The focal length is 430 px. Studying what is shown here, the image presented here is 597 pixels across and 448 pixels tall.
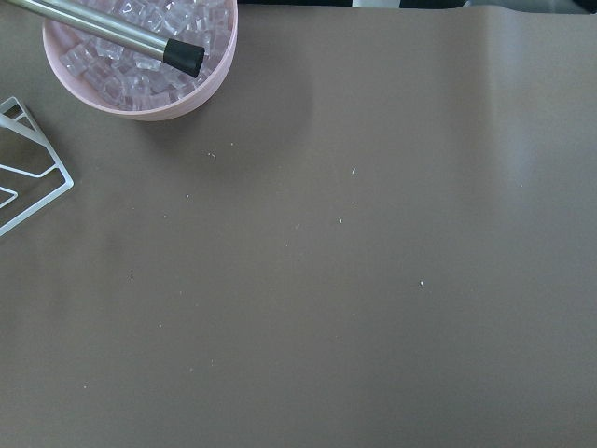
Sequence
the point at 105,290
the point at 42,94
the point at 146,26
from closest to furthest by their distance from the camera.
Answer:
the point at 146,26 → the point at 105,290 → the point at 42,94

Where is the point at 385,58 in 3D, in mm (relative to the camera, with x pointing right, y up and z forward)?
(103, 201, 518)

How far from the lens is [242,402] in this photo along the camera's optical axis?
0.477 meters

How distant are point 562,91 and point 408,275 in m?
0.283

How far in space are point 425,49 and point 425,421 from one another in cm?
42.5

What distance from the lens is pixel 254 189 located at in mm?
505

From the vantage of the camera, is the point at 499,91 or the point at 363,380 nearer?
the point at 363,380

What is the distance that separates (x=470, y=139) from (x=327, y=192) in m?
0.176

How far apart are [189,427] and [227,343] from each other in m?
0.098

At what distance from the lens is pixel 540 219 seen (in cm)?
48.8

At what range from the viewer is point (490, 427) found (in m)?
0.464

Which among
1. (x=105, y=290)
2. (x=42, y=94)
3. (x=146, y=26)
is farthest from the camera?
(x=42, y=94)

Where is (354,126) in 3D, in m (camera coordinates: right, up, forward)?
(0.066, 0.117, 0.509)

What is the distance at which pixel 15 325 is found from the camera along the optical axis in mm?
496

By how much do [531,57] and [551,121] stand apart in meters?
0.081

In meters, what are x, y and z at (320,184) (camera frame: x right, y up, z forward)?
(0.025, 0.049, 0.502)

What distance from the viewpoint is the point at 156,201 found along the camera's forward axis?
1.665ft

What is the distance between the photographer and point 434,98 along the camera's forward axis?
50.9cm

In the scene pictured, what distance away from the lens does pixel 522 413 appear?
464 millimetres

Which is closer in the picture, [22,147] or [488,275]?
[488,275]

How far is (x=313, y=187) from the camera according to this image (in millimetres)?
502

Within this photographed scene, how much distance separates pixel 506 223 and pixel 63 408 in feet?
1.766
